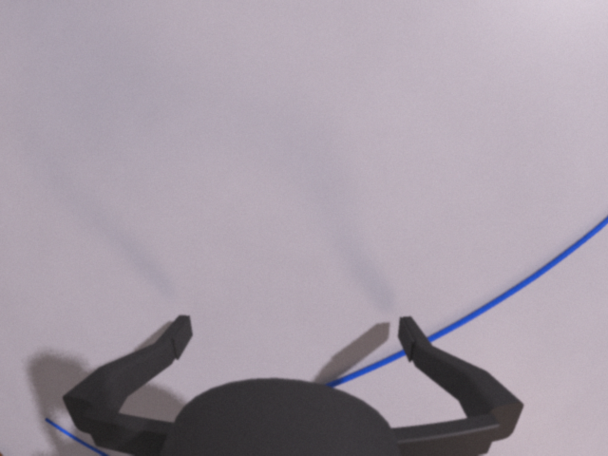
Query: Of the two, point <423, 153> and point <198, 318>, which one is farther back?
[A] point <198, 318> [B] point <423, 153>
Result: A
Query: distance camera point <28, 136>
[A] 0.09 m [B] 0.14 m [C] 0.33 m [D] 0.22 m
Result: B
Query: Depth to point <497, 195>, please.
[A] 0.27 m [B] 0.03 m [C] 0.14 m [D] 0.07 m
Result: C
